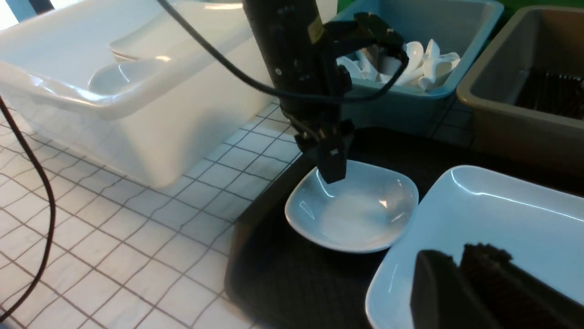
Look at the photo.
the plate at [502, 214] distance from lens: 432 millimeters
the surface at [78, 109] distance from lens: 446 millimeters
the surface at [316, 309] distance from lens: 377 millimeters
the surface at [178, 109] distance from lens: 494 millimeters
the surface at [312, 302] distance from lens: 382 millimeters
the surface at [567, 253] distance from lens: 390 millimeters
